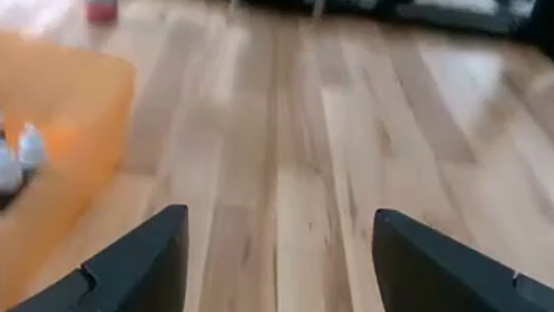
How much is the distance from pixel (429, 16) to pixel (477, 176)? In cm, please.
Just about 36.9 centimeters.

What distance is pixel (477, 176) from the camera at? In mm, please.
The depth is 400 millimeters.

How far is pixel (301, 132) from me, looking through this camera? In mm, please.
Roughly 419 millimeters from the viewpoint.

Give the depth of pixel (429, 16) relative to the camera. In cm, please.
69.9 centimeters from the camera.

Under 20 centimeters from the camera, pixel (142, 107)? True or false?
false

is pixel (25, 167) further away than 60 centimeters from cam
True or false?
false

